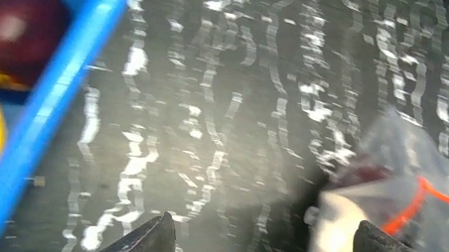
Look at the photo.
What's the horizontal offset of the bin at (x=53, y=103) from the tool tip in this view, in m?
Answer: 0.122 meters to the left
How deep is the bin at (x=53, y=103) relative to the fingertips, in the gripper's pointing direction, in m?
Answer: around 0.107 meters
